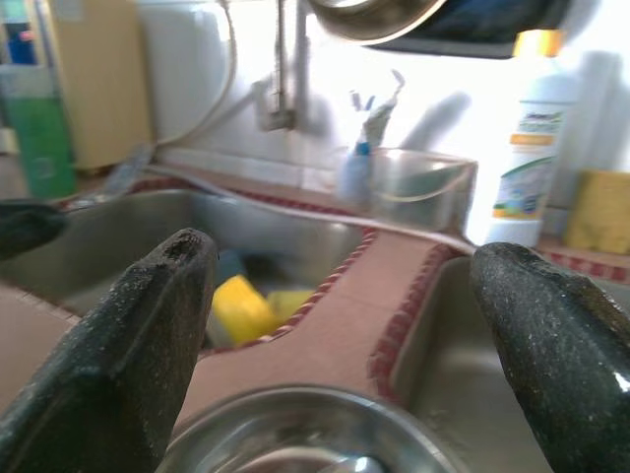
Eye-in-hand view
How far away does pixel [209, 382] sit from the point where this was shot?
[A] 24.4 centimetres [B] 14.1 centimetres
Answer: [A]
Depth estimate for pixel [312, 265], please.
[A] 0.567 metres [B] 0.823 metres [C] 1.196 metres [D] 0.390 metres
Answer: [A]
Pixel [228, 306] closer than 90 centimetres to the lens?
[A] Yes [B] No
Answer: [A]
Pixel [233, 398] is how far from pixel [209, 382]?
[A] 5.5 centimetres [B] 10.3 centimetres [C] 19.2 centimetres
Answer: [A]
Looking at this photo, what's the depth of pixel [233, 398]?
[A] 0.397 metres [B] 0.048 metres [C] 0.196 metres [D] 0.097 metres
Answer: [C]
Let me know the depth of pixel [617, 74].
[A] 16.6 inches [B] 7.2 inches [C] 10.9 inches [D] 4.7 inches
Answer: [A]
